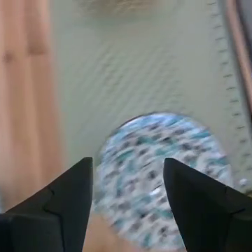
Question: Is the spot at (x=214, y=221) further back in the scene than the spot at (x=242, y=141)? (Y/N)
Answer: N

Question: Tell me the distance between the spot at (x=75, y=49) and the spot at (x=246, y=83). Give it in metres.
Answer: Around 0.322 meters, point to point.

Question: Which one is more in the foreground, the spot at (x=219, y=202) or the spot at (x=59, y=54)?
Answer: The spot at (x=219, y=202), I think.

